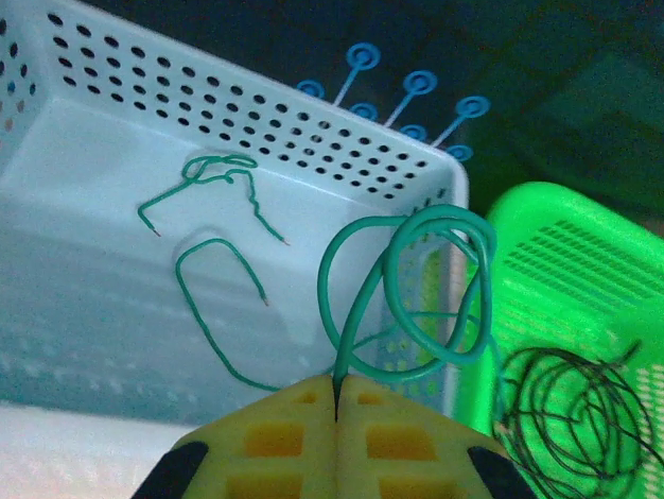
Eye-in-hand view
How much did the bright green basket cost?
Can't tell from the photo.

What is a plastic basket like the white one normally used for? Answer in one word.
Storage

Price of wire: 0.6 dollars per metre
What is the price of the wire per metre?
The wire costs 0.6 dollars per metre.

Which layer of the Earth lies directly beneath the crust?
The mantle lies directly beneath the Earth's crust.

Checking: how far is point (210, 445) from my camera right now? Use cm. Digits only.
6.4

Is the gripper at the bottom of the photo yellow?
Yes, the gripper's fingers are yellow.

